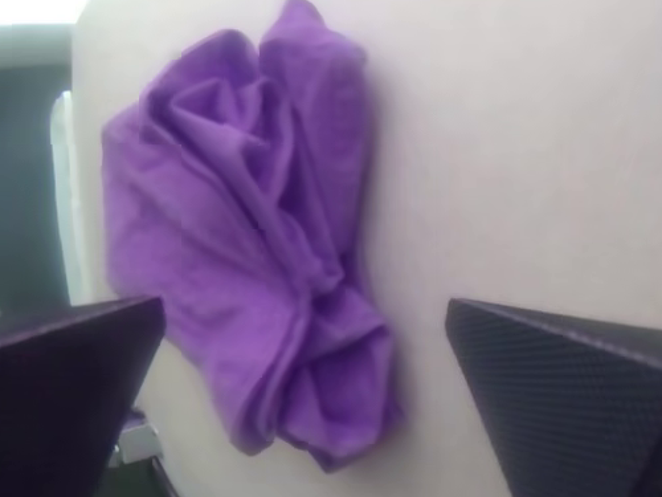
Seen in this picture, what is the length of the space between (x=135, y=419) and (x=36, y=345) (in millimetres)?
654

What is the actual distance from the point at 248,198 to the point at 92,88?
0.56 meters

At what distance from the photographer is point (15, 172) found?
1.32m

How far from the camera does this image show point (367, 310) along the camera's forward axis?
169 mm

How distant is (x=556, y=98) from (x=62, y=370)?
142 millimetres

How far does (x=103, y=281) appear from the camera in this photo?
0.66 meters

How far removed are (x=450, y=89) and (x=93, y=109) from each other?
0.59m

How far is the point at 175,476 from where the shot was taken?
0.57 m

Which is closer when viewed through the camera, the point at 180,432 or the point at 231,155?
the point at 231,155

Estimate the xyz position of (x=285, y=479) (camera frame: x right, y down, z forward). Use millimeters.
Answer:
(-31, 170, 302)

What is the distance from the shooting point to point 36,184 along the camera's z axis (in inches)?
53.96

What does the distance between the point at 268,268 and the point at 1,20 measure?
3.933 ft

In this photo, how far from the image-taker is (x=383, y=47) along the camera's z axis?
0.17m

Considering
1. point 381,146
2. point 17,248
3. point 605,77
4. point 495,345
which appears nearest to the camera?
point 495,345

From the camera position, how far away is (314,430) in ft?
0.52

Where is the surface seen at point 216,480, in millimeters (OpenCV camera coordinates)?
(-116, 249, 426)

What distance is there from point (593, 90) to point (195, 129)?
0.472ft

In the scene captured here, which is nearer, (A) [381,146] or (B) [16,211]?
(A) [381,146]

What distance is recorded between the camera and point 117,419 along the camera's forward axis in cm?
8.2

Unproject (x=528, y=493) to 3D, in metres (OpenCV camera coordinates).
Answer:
(0.037, 0.048, 0.072)

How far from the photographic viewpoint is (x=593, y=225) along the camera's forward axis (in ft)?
0.40

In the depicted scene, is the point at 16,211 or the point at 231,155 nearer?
the point at 231,155

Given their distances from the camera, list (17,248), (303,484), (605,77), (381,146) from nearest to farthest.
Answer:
1. (605,77)
2. (381,146)
3. (303,484)
4. (17,248)
